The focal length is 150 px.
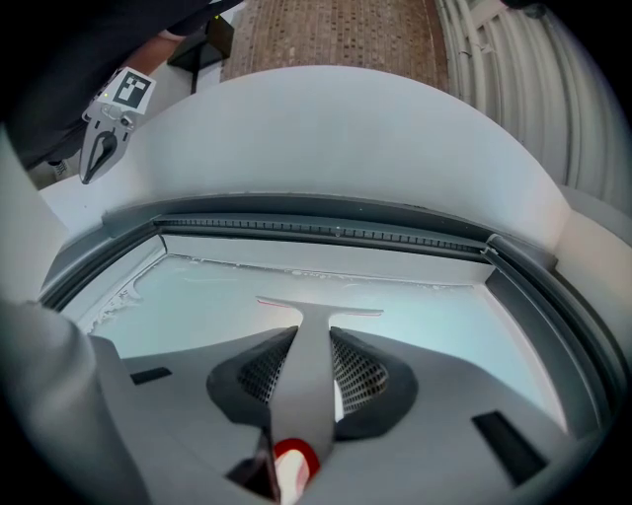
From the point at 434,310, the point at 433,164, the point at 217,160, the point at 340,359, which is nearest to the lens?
the point at 340,359

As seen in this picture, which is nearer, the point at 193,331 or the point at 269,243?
the point at 193,331

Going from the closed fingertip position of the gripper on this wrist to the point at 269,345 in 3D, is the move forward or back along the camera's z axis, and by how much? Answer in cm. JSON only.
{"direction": "back", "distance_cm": 2.7}

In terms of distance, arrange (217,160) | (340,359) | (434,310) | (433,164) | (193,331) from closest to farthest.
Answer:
(340,359), (193,331), (434,310), (433,164), (217,160)

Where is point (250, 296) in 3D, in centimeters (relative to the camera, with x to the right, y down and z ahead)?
(-9.4, 6.0, 20.1)

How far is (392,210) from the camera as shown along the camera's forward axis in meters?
0.235

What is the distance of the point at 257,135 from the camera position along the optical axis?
0.227m

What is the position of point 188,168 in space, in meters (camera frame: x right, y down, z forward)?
(-0.304, -0.209, 0.259)

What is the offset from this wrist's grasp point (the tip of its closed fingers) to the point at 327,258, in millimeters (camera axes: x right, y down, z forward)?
(26, -47, 129)

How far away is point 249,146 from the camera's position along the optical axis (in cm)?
23.8

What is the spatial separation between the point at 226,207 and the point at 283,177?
5.00 inches

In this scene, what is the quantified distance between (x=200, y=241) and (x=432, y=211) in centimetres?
45.7

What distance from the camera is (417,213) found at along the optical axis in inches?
9.07

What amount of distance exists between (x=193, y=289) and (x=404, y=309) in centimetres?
32.7

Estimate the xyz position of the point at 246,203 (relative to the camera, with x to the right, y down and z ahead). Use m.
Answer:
(-0.129, -0.096, 0.255)

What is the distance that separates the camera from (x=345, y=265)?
0.779ft

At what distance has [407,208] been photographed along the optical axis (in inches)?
9.27

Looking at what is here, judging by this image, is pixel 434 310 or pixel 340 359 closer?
pixel 340 359

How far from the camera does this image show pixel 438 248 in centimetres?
21.0

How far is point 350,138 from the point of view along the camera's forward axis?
22.0 centimetres

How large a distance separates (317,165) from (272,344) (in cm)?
28.0

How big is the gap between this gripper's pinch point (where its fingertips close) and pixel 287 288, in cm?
12.0

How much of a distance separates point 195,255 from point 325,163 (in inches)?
12.76

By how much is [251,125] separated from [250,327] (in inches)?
13.48

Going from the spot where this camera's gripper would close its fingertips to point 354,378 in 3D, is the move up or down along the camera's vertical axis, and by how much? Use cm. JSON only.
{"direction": "down", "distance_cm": 2.2}

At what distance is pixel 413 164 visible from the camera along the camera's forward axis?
0.226m

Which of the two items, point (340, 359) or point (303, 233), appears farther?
point (303, 233)
